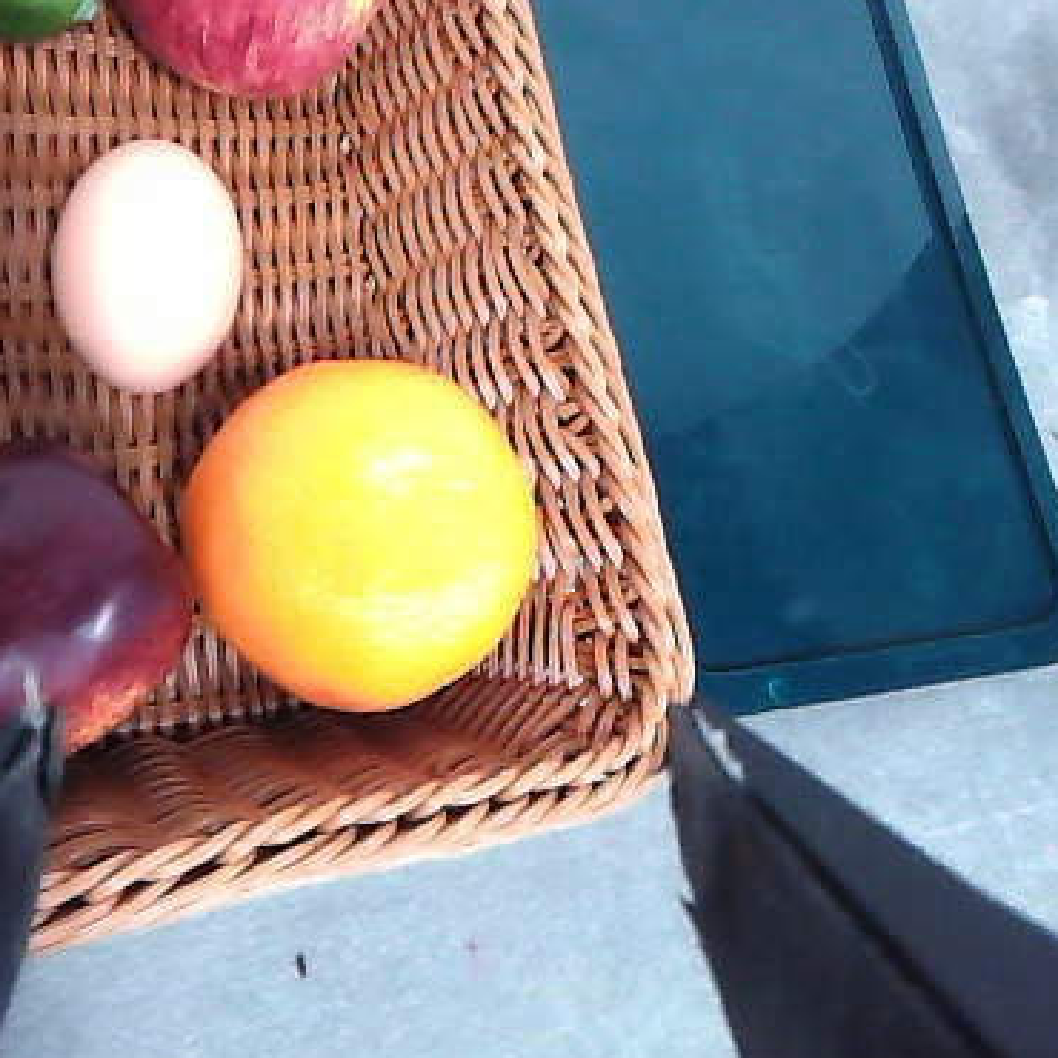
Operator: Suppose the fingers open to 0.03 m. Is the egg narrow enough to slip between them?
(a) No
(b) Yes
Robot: (a) No
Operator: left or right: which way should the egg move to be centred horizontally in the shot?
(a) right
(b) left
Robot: (a) right
